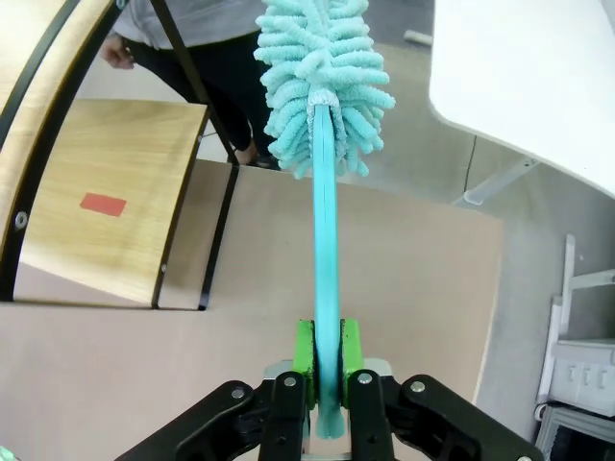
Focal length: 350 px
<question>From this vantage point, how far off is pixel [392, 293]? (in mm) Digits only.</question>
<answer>445</answer>
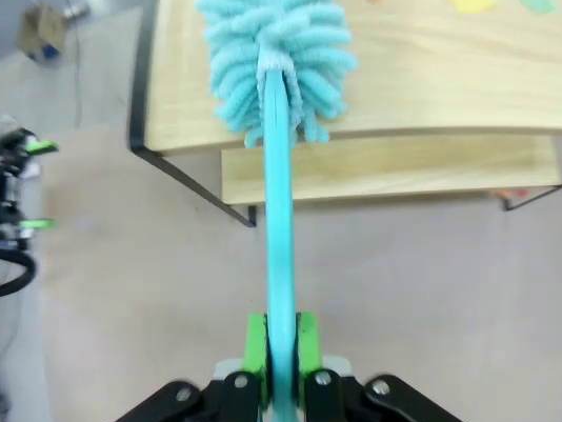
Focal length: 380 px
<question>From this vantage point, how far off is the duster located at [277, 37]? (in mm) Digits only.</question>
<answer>136</answer>
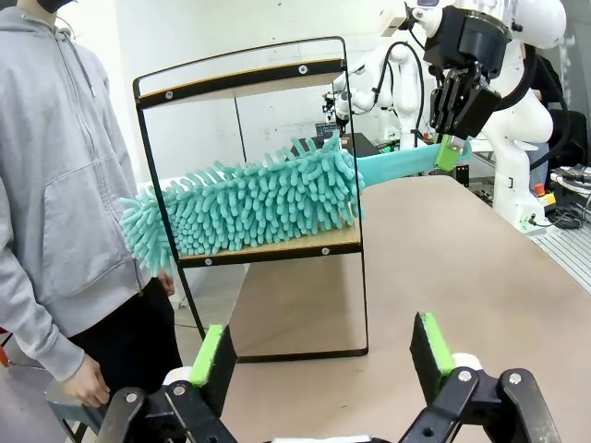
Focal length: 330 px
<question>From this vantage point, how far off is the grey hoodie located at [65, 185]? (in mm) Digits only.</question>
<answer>424</answer>
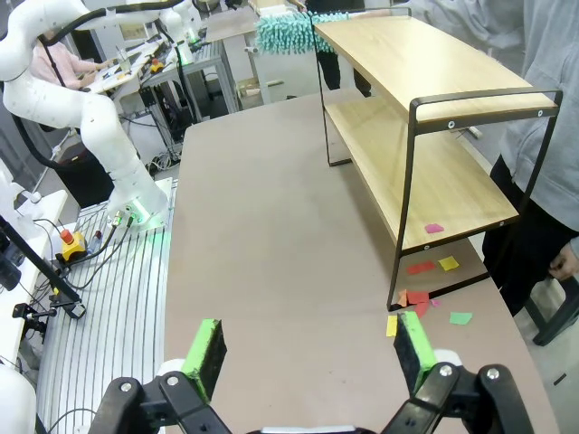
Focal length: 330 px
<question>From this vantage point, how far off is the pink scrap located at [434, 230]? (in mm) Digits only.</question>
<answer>401</answer>
